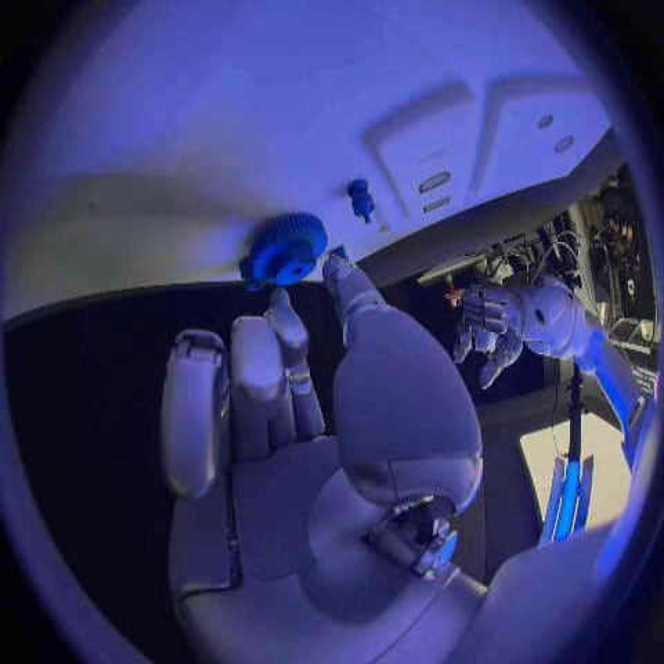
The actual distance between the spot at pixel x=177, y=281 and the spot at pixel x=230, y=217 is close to 8.0 cm.
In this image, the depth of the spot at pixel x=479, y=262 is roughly 115.5 cm.
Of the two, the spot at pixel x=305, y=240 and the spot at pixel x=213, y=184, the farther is the spot at pixel x=305, y=240.
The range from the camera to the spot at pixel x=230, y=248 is 12.0 cm.
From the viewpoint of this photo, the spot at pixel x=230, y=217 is 9.1 cm away.
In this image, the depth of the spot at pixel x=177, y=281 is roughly 12.4 cm.
